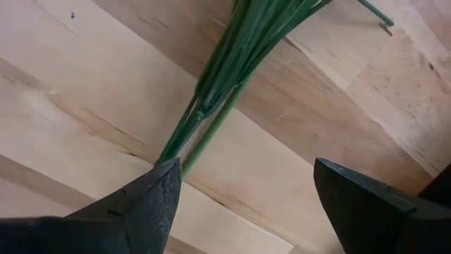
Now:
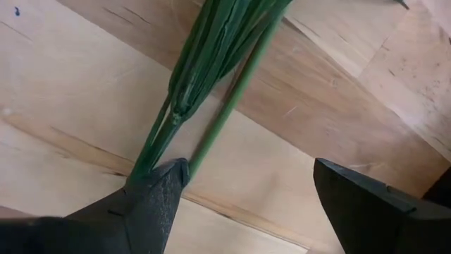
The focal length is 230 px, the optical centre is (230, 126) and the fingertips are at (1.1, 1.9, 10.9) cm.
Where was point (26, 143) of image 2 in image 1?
[63, 119]
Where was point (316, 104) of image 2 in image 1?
[307, 110]
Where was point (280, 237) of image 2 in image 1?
[269, 230]
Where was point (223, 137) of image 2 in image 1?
[223, 131]
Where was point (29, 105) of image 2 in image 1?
[70, 89]
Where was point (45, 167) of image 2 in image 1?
[74, 141]
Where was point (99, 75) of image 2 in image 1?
[130, 70]
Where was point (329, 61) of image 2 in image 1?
[320, 74]
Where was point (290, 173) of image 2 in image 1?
[282, 171]
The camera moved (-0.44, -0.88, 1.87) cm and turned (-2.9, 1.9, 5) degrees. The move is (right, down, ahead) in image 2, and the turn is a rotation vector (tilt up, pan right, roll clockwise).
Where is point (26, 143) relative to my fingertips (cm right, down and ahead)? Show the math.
In image 1: (63, 119)
Lens distortion: small
Corrected for the turn = (63, 119) rotated by (2.9, -1.9, -5) degrees = (50, 122)
Shift in x = 50 − 26 = 24 px
Pixels from centre = 50 − 230 = -180 px
Depth = (focal length × move right − pixels from centre × move ahead) ÷ shift = (230 × (-0.44) − (-180) × 1.87) ÷ 24 = (-101.2 − (-336.6)) ÷ 24 = 235.4 ÷ 24 = 9.8 cm
Right of the camera ≈ -8.9 cm
Down from the camera ≈ 0.8 cm
From the fingertips = (right, down, depth) − fingertips = (-8.9, 0.8, 9.8) − (1.1, 1.9, 10.9) = (-10.0, -1.1, -1.1) cm
Would the fingertips close on that exact spot? no
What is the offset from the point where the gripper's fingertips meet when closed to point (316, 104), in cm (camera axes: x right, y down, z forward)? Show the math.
In image 1: (307, 110)
Lens distortion: small
Corrected for the turn = (307, 110) rotated by (2.9, -1.9, -5) degrees = (297, 92)
Shift in x = 297 − 316 = -19 px
Pixels from centre = 297 − 230 = 67 px
Depth = (focal length × move right − pixels from centre × move ahead) ÷ shift = (230 × (-0.44) − 67 × 1.87) ÷ (-19) = (-101.2 − 125.29) ÷ (-19) = -226.49 ÷ (-19) = 11.9 cm
Right of the camera = (x − centre x) × depth ÷ focal length = (316 − 230) × 11.9 ÷ 230 = 4.4 cm
Down from the camera = (y − centre y) × depth ÷ focal length = (104 − 126) × 11.9 ÷ 230 = -1.1 cm
From the fingertips = (right, down, depth) − fingertips = (4.4, -1.1, 11.9) − (1.1, 1.9, 10.9) = (3.3, -3.0, 1.0) cm
Would the fingertips close on that exact spot? no
